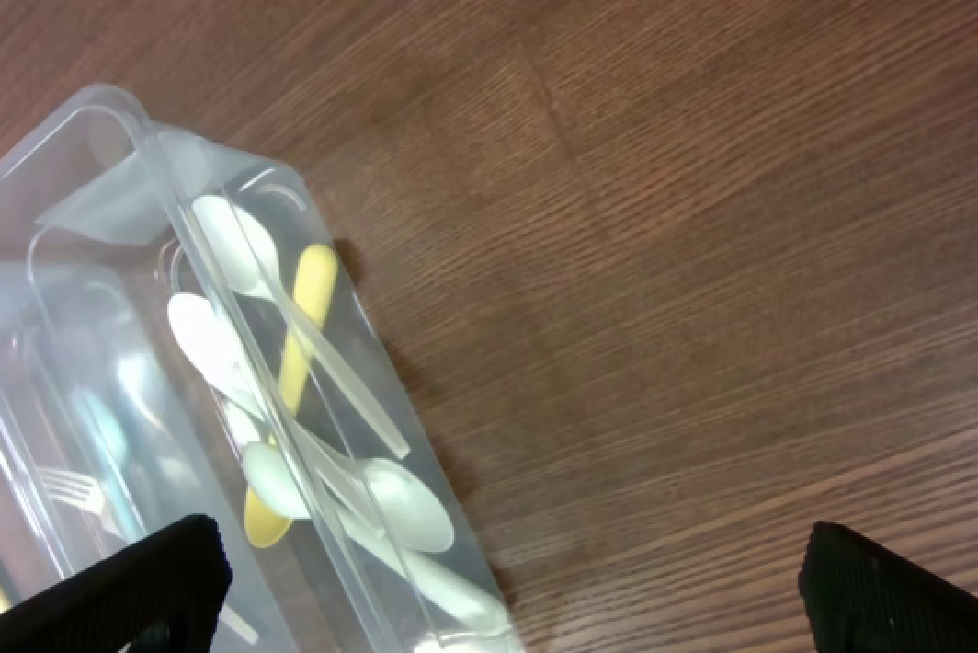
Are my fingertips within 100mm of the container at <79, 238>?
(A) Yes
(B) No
(B)
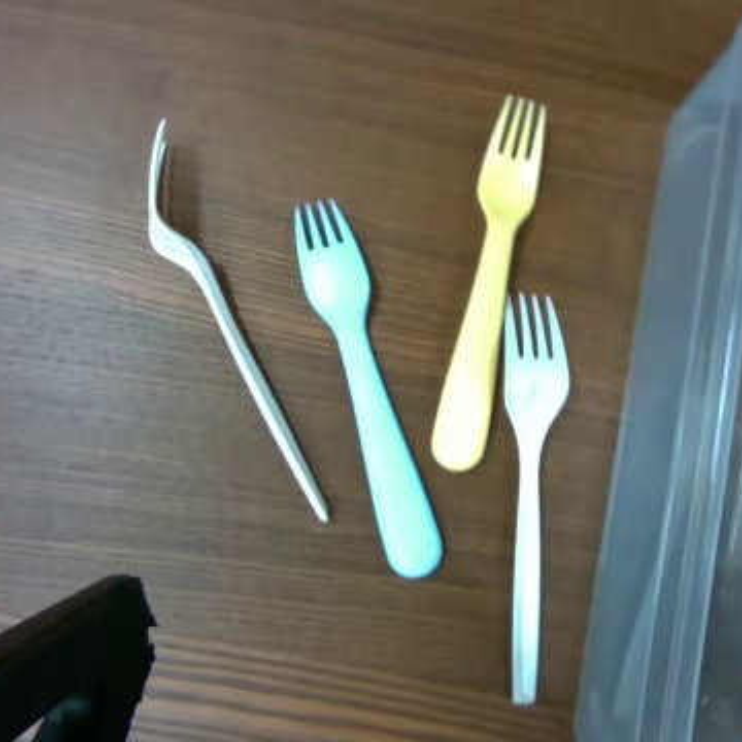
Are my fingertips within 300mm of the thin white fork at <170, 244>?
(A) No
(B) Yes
(B)
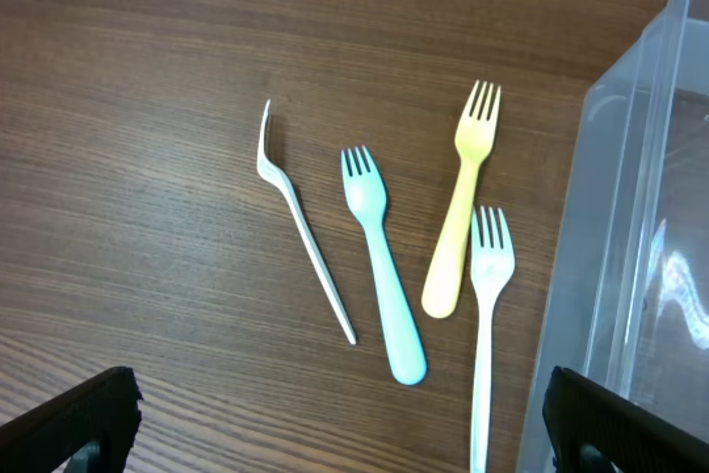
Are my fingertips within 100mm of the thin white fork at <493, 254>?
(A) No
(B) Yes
(A)
